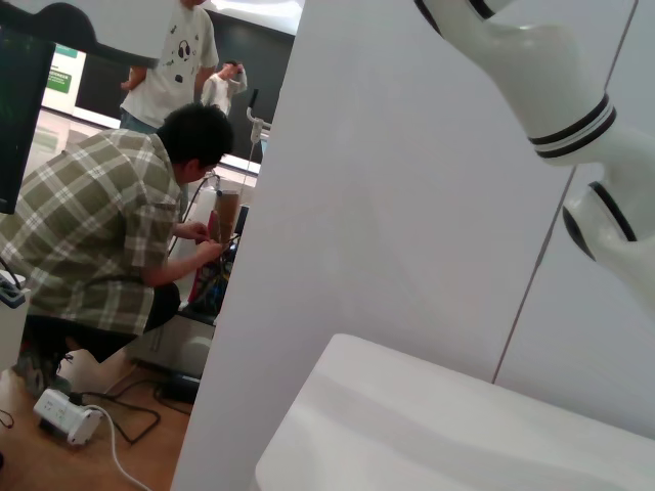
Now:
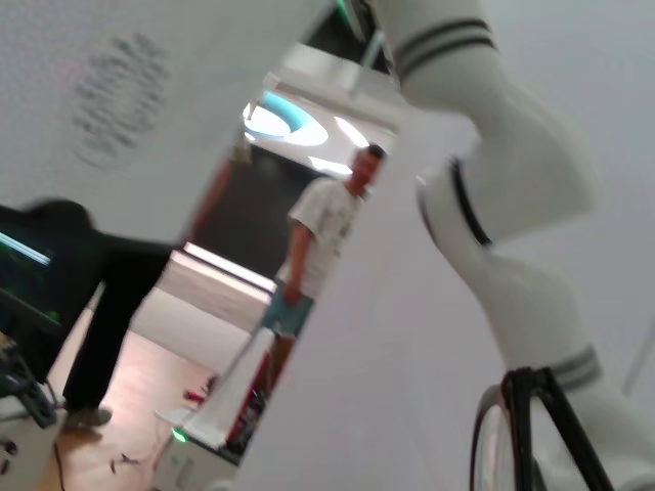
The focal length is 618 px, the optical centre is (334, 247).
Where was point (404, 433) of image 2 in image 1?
[371, 254]
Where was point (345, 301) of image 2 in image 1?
[299, 139]
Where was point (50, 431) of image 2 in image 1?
[19, 311]
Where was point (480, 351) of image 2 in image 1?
[434, 168]
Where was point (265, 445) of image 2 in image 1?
[242, 285]
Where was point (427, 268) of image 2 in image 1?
[376, 95]
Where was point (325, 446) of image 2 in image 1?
[300, 277]
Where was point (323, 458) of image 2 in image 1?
[299, 288]
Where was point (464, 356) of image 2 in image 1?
[419, 175]
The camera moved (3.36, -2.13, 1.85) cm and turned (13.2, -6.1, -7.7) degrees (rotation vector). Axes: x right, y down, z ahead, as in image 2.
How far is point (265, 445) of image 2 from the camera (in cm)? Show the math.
In image 1: (242, 285)
Lens distortion: small
Corrected for the turn = (242, 285) rotated by (-13.2, 6.1, 7.7) degrees = (292, 422)
Shift in x = 292 - 265 = 27 px
Pixels from centre = 292 - 334 = -42 px
Depth = (focal length * move right - pixels from centre * move ahead) / shift = (618 * 3.36 - (-42) * 1.85) / 27 = (2076.48 - (-77.7)) / 27 = 2154.18 / 27 = 79.8 cm
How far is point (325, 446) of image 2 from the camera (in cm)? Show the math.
In image 1: (300, 277)
Lens distortion: small
Corrected for the turn = (300, 277) rotated by (-13.2, 6.1, 7.7) degrees = (352, 423)
Shift in x = 352 - 325 = 27 px
Pixels from centre = 352 - 334 = 18 px
Depth = (focal length * move right - pixels from centre * move ahead) / shift = (618 * 3.36 - 18 * 1.85) / 27 = (2076.48 - 33.3) / 27 = 2043.18 / 27 = 75.7 cm
